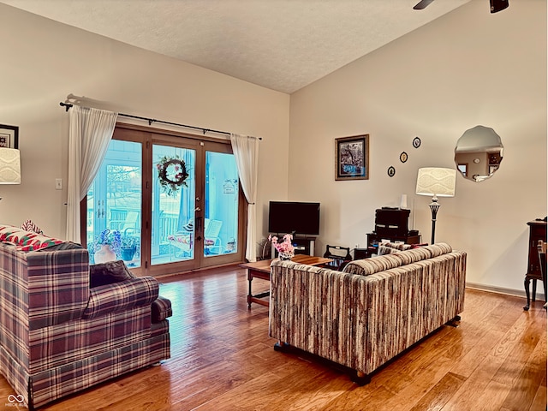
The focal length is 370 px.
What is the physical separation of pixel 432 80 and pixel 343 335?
173 inches

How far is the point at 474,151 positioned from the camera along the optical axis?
16.7 ft

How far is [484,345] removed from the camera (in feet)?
10.4

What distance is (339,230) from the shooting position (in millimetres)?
6625

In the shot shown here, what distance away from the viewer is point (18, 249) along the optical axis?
7.19 ft

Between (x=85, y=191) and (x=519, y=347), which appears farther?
(x=85, y=191)

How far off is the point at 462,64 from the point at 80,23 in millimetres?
4983

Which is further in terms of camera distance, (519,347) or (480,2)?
(480,2)

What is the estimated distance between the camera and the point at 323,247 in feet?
22.6

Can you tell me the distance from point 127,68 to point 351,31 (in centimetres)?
317

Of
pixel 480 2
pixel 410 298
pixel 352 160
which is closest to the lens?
pixel 410 298

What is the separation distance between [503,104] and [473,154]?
0.71 metres

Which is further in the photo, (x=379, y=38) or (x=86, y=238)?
(x=379, y=38)

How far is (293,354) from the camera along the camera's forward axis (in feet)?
9.70

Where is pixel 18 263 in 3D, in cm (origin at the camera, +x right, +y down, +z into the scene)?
(-148, 34, 216)

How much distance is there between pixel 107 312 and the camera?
237 cm

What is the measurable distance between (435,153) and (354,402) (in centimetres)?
420

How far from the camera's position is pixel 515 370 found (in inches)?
107

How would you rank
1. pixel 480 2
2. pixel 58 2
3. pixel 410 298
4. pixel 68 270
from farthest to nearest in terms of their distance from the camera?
1. pixel 480 2
2. pixel 58 2
3. pixel 410 298
4. pixel 68 270

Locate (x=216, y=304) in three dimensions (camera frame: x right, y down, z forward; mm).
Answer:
(-654, 1119, 4219)

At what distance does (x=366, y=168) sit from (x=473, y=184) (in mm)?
1654

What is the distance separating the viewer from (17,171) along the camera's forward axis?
356 centimetres

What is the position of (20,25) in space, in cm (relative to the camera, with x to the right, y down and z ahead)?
(-279, -199, 411)
